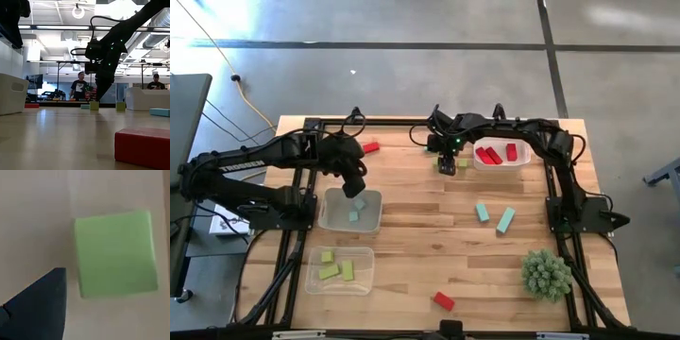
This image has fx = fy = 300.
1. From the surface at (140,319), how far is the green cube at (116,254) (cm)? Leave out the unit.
5.2
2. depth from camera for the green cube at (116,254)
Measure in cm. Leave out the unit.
11.4
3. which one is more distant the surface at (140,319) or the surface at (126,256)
surface at (140,319)
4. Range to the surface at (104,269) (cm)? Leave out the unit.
11.5
